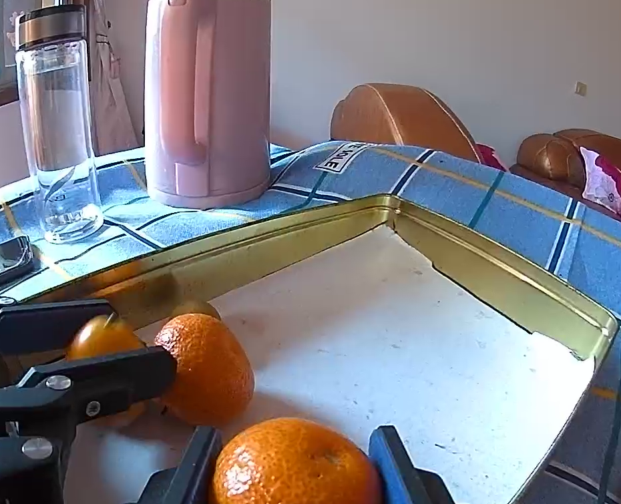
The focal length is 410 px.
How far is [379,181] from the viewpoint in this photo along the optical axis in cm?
38.2

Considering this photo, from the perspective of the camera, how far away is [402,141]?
117.1 cm

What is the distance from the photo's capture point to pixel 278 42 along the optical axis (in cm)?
214.2

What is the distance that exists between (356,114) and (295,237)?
1.406 metres

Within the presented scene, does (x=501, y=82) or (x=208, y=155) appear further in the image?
(x=501, y=82)

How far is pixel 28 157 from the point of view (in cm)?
29.6

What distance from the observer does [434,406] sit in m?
0.183

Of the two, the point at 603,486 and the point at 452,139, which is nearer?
the point at 603,486

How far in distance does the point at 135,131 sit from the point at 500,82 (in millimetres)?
2203

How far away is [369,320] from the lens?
0.238 m

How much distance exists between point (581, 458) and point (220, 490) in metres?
0.185

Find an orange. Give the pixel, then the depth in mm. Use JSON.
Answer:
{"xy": [295, 500], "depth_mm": 76}

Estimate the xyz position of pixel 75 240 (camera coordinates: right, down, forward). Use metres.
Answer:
(-0.208, -0.018, 0.324)

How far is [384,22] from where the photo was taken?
207.6 cm

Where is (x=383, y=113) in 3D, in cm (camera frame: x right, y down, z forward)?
(23.8, -45.9, 128.1)

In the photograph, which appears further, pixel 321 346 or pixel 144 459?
pixel 321 346

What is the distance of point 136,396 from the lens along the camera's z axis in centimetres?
11.5

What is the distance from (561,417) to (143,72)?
251.9 cm
